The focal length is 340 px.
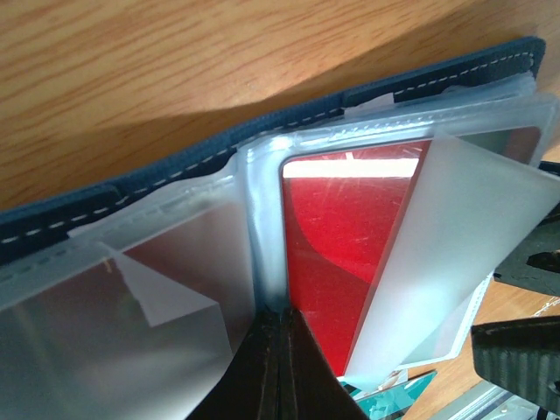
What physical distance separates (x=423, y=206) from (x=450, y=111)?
0.020m

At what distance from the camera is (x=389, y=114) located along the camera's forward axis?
0.065 m

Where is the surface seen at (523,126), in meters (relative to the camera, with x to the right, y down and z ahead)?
(0.049, -0.016, 0.067)

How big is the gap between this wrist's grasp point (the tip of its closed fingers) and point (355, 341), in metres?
0.026

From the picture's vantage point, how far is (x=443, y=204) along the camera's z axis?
7.3cm

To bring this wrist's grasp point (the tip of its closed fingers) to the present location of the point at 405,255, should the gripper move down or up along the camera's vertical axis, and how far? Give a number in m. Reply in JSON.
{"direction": "up", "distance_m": 0.022}

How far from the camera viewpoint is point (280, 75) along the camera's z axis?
2.39 inches

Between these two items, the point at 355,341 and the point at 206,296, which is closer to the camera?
the point at 206,296

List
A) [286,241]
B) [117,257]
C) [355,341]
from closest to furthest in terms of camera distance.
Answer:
[117,257] < [286,241] < [355,341]

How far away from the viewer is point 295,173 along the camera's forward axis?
0.066 metres

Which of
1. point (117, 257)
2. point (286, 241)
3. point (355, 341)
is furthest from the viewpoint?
point (355, 341)

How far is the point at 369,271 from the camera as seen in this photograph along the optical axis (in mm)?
85

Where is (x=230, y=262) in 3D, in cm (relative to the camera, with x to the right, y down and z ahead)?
(-0.9, 1.1, 6.8)

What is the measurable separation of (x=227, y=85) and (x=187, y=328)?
0.157 ft

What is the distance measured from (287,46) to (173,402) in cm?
7.9

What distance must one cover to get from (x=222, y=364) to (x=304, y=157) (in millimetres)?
53

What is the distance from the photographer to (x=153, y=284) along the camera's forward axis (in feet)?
0.198

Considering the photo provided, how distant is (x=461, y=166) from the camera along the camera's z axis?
0.222 ft

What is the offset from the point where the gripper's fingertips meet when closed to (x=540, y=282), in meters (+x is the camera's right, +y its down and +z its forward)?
(0.077, -0.012, 0.005)

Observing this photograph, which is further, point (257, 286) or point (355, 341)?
point (355, 341)

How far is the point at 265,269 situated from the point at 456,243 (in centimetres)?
4.5

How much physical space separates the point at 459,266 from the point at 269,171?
5.5cm

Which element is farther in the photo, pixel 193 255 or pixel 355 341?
pixel 355 341

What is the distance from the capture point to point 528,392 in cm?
7.7

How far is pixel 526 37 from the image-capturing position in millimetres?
81

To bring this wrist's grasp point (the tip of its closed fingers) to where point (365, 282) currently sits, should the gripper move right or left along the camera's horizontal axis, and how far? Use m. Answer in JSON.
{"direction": "right", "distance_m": 0.022}

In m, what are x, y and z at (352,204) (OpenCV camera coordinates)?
(0.016, -0.001, 0.072)
